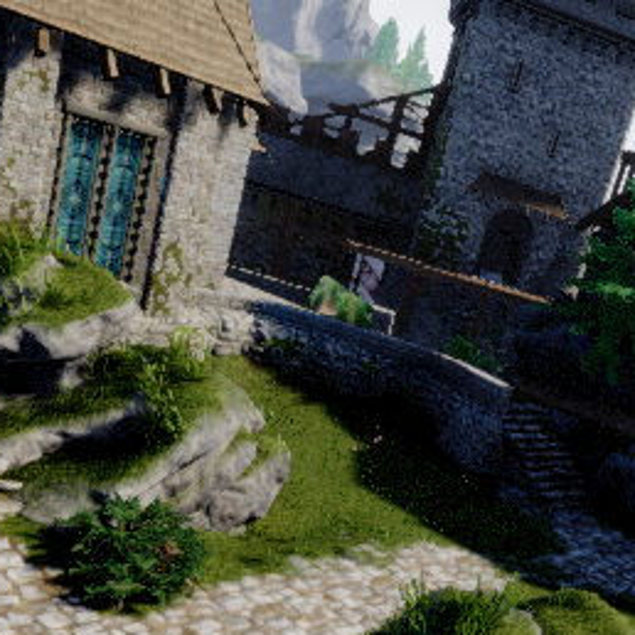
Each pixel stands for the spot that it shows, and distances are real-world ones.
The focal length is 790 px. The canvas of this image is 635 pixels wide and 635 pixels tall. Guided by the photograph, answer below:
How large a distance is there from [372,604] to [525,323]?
17.1m

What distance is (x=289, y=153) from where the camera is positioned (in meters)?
45.7

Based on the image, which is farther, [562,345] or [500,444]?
[562,345]

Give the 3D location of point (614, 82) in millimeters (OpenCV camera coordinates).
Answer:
(16448, -12783, 42995)

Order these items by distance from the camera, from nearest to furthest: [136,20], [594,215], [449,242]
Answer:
[136,20] → [594,215] → [449,242]

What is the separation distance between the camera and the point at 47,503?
1235cm

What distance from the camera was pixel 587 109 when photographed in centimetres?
4327

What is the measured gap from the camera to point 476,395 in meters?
22.6

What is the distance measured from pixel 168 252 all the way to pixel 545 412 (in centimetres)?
1193

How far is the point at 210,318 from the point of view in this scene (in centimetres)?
2364

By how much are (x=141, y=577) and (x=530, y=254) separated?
122 ft

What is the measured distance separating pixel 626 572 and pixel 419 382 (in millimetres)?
8841

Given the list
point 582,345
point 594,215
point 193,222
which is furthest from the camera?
point 594,215

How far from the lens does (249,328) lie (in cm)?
2433

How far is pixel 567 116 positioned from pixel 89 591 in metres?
39.5

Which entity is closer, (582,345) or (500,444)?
(500,444)

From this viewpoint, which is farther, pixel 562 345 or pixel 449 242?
pixel 449 242

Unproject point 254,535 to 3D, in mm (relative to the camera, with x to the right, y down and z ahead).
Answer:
(-1113, 4217, 15207)

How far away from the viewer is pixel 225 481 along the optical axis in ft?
45.9

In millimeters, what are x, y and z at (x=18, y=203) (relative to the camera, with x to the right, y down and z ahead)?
(-5770, -2132, 18108)

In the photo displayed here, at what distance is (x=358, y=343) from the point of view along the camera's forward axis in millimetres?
24590

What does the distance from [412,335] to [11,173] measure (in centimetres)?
2941

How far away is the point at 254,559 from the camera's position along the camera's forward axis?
13.5 m
